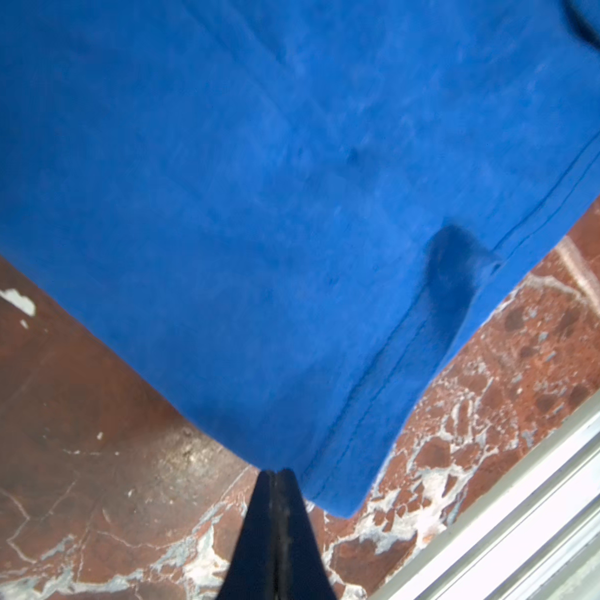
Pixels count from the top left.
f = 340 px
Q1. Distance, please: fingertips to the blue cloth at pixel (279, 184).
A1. 8.6 cm

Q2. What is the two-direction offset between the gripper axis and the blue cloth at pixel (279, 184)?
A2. right by 0.3 cm / up by 7.0 cm

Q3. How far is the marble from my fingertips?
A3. 9.2 cm

